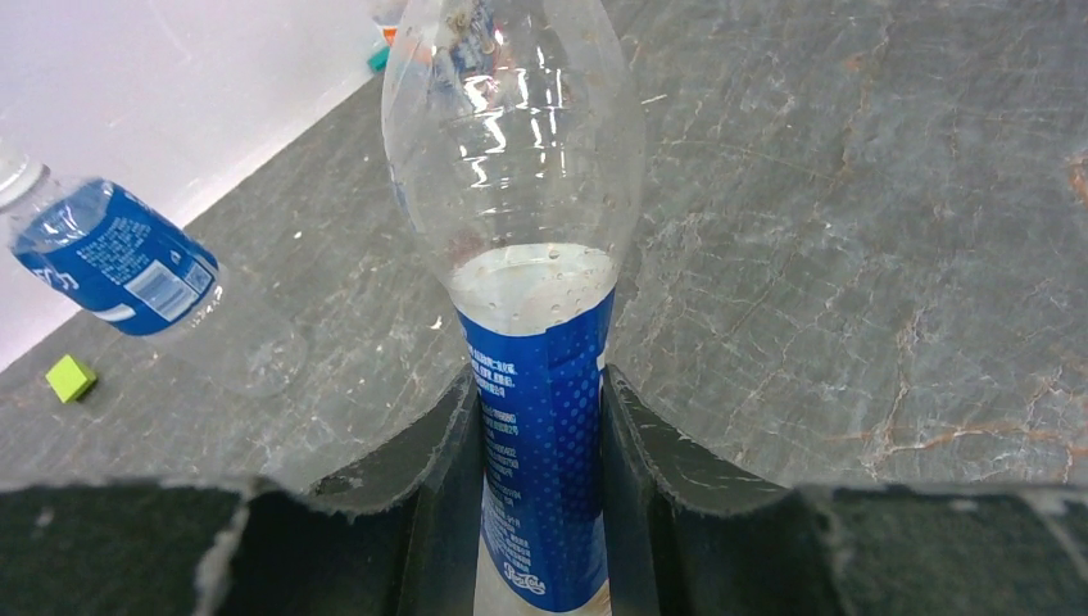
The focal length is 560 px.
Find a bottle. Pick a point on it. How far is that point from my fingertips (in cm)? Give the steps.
Where the fingertips would meet: at (545, 379), depth: about 14.9 cm
Bottle: at (93, 240), depth: about 27.7 cm
Forward = object depth - fingertip depth = 27.7 - 14.9 = 12.8 cm
Right of the fingertips: about -23.1 cm
Down from the fingertips: about -5.4 cm
Distance = sqrt(forward^2 + right^2 + down^2) = sqrt(12.8^2 + (-23.1)^2 + (-5.4)^2) = 27.0 cm
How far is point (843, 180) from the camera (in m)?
0.344
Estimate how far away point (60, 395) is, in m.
0.460
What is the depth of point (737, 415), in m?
0.287
